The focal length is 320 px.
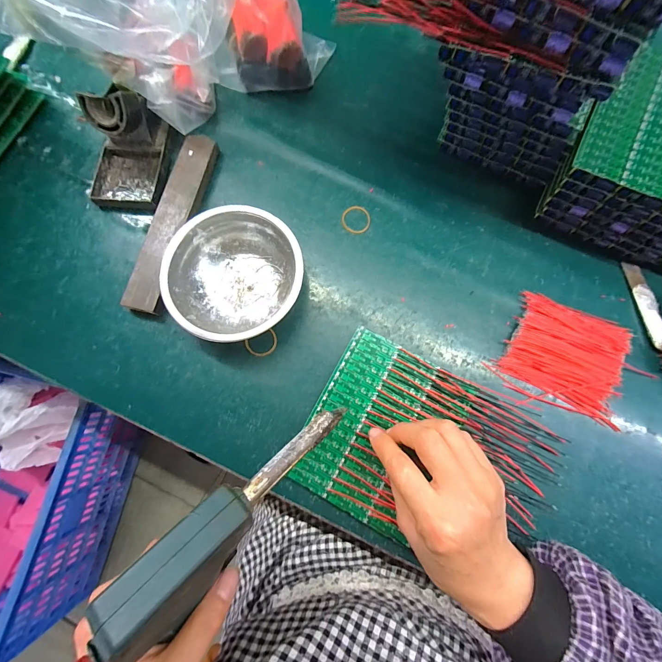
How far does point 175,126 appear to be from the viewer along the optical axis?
1.111 ft

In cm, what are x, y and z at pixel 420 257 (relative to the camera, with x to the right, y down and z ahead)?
(9.4, -7.8, 33.3)

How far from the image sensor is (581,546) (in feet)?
0.907

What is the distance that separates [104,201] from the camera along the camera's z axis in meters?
0.344

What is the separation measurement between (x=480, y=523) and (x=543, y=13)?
329 millimetres

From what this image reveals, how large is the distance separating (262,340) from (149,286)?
124mm

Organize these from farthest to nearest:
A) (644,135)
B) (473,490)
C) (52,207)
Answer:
1. (52,207)
2. (644,135)
3. (473,490)

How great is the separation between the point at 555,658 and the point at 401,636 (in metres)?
0.106

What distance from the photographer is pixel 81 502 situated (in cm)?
75.8

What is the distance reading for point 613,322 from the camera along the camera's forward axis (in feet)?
1.029

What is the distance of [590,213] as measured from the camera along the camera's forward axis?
300 mm

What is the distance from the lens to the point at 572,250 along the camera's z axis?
0.331 meters

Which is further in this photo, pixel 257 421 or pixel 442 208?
pixel 442 208

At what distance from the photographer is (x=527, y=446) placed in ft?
0.961

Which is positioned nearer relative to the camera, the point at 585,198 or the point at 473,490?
the point at 473,490

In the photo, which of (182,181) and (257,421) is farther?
(182,181)

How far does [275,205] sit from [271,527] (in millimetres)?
390

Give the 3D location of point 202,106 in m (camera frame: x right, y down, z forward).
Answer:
(-0.140, -0.247, 0.347)

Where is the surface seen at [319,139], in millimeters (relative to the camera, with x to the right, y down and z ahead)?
(-13, -219, 360)

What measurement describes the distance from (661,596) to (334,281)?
391 millimetres

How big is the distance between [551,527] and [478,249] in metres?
0.266

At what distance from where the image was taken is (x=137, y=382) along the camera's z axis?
0.312 metres

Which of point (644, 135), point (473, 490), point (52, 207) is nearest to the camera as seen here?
point (473, 490)
